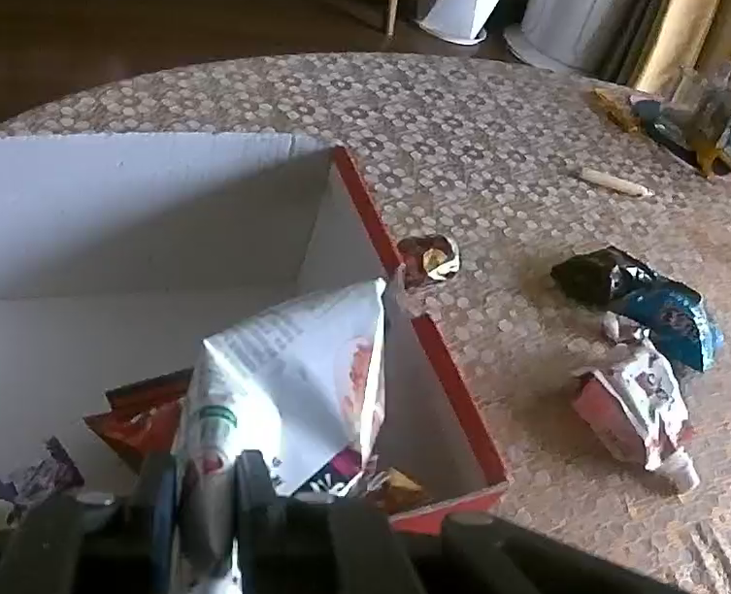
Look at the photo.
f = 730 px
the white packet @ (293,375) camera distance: 7 inches
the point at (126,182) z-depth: 14 inches
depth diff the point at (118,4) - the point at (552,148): 37 inches
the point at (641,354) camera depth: 18 inches
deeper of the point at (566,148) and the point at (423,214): the point at (566,148)
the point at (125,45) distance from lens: 60 inches
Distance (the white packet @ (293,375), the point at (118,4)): 68 inches
